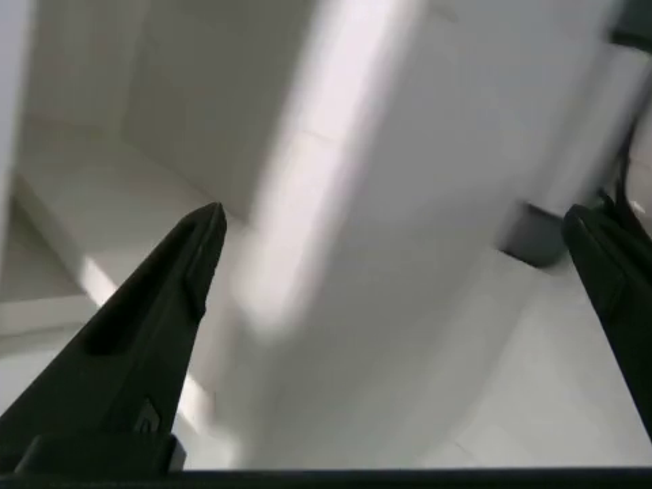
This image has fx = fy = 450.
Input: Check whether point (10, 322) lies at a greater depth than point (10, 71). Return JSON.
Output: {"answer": true}
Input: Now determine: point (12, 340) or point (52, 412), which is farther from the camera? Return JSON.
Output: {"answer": "point (12, 340)"}
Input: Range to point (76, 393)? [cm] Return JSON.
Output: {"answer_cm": 7.2}
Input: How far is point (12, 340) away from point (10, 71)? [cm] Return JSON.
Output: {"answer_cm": 12.3}
